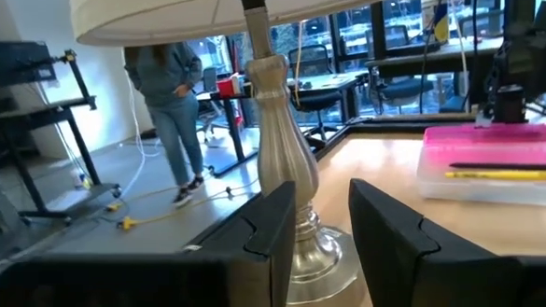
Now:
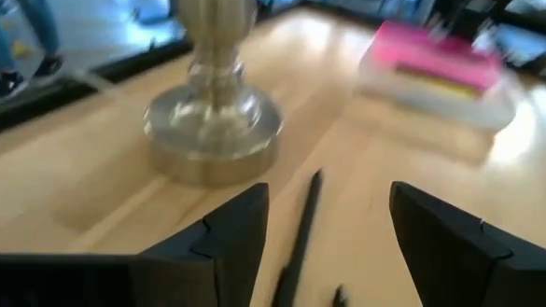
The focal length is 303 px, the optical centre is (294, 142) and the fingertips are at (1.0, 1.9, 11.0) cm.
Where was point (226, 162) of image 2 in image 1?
[323, 300]
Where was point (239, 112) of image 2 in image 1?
[324, 252]
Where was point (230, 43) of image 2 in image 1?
[304, 201]
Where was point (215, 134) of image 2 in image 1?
[307, 278]
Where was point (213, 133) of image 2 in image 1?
[305, 278]
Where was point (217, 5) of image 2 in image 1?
[289, 171]
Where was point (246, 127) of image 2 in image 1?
[334, 263]
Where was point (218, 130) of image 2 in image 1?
[310, 273]
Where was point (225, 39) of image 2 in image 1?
[300, 197]
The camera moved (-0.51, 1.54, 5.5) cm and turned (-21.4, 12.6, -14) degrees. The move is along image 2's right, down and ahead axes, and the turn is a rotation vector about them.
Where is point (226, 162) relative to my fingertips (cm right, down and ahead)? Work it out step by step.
In image 1: (323, 300)
Lens distortion: small
With the camera's turn undone = (323, 300) rotated by (21.4, -12.6, 14) degrees = (234, 171)
Disparity in y = 171 - 162 = 9 px, too small to triangulate
Estimated depth ≈ 25.8 cm
Right of the camera = (x - centre x) · depth / focal length = (226 - 294) · 25.8 / 303 = -5.8 cm
Down from the camera = (y - centre y) · depth / focal length = (162 - 142) · 25.8 / 303 = 1.7 cm
Offset = (right, down, depth) - fingertips = (-5.8, 1.7, 25.8) - (1.0, 1.9, 11.0) = (-6.8, -0.2, 14.8) cm
Between the fingers? no
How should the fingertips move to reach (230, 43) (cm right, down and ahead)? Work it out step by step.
In image 1: (304, 201)
Lens distortion: small
With the camera's turn undone = (304, 201) rotated by (21.4, -12.6, 14) degrees = (236, 79)
Disparity in y = 79 - 43 = 36 px
Pixels from centre = 79 - 142 = -63 px
Depth = (focal length · move down - pixels from centre · move ahead) / disparity = (303 · 1.54 - (-63) · 5.5) / 36 = (466.62 - (-346.5)) / 36 = 813.12 / 36 = 22.6 cm
Right of the camera = (x - centre x) · depth / focal length = (230 - 294) · 22.6 / 303 = -4.8 cm
Down from the camera = (y - centre y) · depth / focal length = (43 - 142) · 22.6 / 303 = -7.4 cm
Offset = (right, down, depth) - fingertips = (-4.8, -7.4, 22.6) - (1.0, 1.9, 11.0) = (-5.8, -9.3, 11.6) cm
Between the fingers? no
